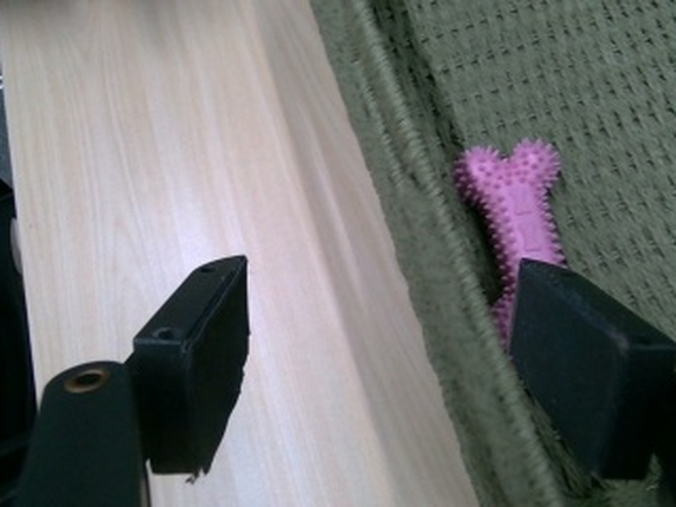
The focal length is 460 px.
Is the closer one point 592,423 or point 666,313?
point 592,423

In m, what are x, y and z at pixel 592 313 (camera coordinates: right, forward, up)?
(0.042, 0.076, -0.010)

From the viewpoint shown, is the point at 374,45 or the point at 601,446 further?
the point at 374,45

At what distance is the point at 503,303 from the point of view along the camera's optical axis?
0.24 m

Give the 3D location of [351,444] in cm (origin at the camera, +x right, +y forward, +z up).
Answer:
(0.7, 24.8, -10.3)

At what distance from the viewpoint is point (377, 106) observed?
0.598 ft

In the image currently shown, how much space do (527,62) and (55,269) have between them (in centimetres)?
33.7

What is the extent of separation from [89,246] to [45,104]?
0.13m

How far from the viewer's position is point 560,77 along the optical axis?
0.29 m

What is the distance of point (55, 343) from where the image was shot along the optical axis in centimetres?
28.3

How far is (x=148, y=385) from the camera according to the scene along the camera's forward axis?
7.0 centimetres

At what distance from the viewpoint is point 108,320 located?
284 millimetres

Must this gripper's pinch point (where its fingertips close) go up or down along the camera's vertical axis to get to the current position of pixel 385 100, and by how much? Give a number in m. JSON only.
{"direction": "up", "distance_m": 0.064}

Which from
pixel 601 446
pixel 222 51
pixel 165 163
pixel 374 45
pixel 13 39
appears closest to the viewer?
pixel 601 446

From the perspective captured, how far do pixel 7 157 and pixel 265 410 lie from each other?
4.277 feet

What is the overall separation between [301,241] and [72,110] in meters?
0.20

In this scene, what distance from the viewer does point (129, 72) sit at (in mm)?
338

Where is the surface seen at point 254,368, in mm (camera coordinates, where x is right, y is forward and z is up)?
(-48, 266, -67)

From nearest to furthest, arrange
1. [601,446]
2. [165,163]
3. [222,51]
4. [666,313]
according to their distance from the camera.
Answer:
1. [601,446]
2. [666,313]
3. [165,163]
4. [222,51]

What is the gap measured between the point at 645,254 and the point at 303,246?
0.20 m

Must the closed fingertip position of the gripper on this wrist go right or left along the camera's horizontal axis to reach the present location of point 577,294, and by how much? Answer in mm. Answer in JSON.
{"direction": "right", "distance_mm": 35}

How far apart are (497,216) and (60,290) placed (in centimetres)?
27.1

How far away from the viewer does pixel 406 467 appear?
24.2cm

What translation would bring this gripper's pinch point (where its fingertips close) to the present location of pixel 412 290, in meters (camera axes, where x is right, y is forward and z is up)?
(0.033, 0.140, -0.014)

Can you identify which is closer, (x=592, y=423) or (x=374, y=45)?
(x=592, y=423)

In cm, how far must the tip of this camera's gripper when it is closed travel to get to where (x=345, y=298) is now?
16.0

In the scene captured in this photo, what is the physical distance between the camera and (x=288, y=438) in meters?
0.25
